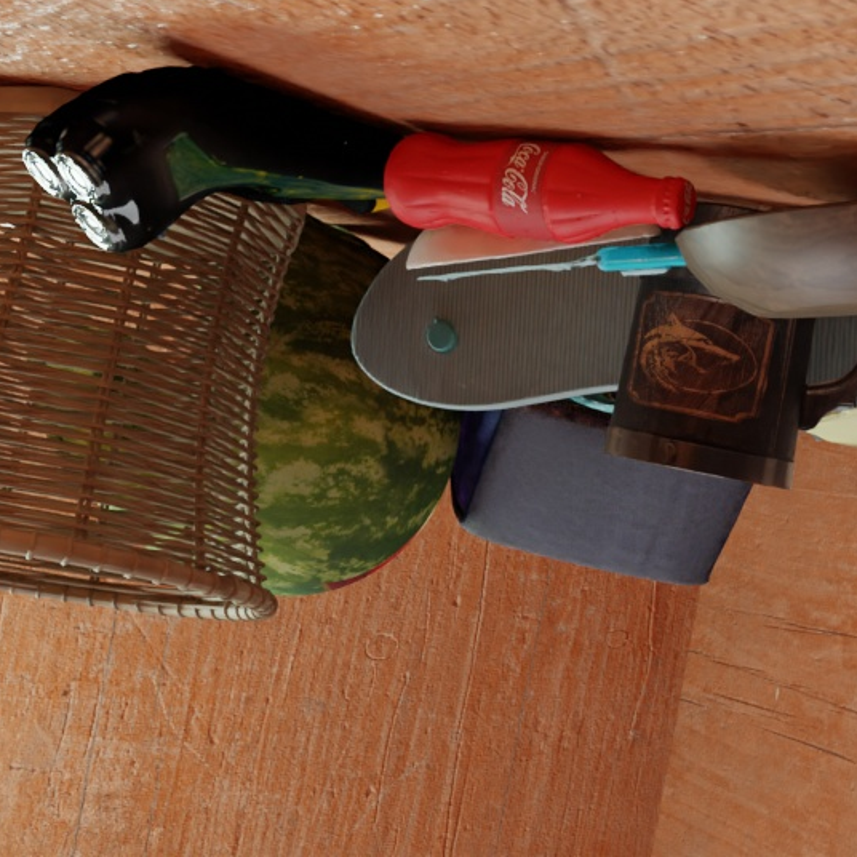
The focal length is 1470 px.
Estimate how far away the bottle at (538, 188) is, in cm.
52.4
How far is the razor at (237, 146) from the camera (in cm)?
52.8
